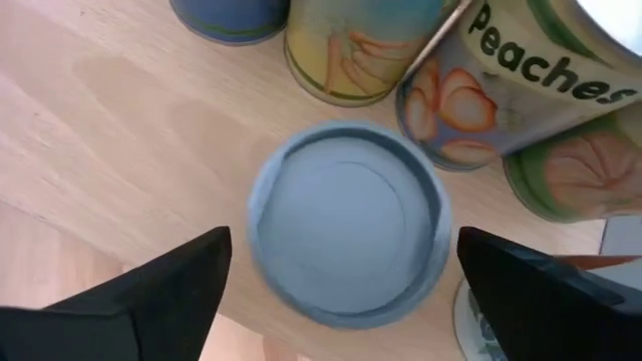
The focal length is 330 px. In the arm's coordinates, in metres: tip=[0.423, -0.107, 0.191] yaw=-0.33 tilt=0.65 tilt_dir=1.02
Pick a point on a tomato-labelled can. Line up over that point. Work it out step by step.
Tomato-labelled can: at (574, 174)
Where the gripper would land: (335, 243)
Offset right in the image ≈ 0.111 m
Offset up in the image ≈ 0.032 m
Image right, in the arm's axes = (cos(yaw), sin(yaw)) = (cos(-0.33), sin(-0.33)) = (0.946, -0.324)
Image up, in the arm's axes = (-sin(yaw), cos(yaw)) = (0.324, 0.946)
Move = offset right * image right + offset up * image up = 0.111 * (0.946, -0.324) + 0.032 * (0.324, 0.946) = (0.115, -0.006) m
New position = tip + move = (0.423, -0.107) + (0.115, -0.006) = (0.538, -0.113) m
Length of the move = sqrt(0.115^2 + (-0.006)^2) = 0.115 m
Lined up before the move (within 0.02 m)? 0.115 >= 0.02, so no
